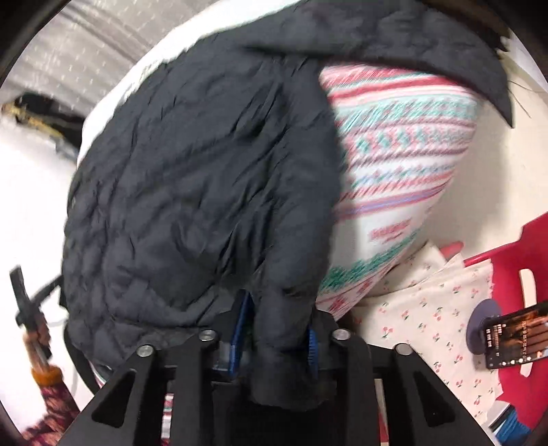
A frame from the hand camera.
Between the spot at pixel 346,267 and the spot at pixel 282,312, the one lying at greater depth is the spot at pixel 346,267.
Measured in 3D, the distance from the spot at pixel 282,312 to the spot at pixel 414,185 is 12.2 cm.
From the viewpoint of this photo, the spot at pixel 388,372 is 5.9 cm away.
